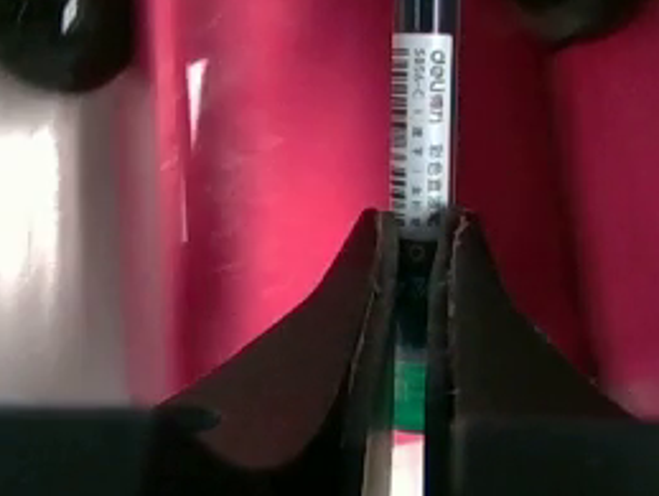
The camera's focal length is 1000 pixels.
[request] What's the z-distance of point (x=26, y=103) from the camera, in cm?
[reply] 21.5 centimeters
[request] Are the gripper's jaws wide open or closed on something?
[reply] Closed on something
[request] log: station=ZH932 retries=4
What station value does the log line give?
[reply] The log line gives the station as ZH932.
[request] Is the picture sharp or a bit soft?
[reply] The picture is soft and slightly blurry, with low detail.
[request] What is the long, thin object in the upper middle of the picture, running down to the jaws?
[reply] It looks like a pen or marker with a white barcode label.
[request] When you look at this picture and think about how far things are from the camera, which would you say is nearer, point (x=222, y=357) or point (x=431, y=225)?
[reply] point (x=431, y=225)
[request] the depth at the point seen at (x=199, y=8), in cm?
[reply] 22.1 centimeters
